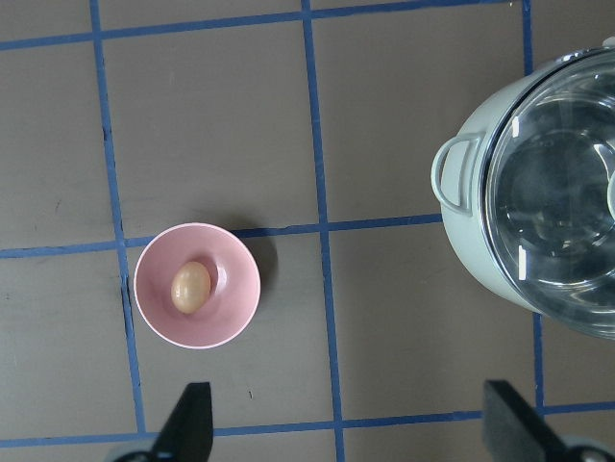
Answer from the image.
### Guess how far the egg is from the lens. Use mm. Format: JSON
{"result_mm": 490}

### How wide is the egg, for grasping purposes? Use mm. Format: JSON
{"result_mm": 54}

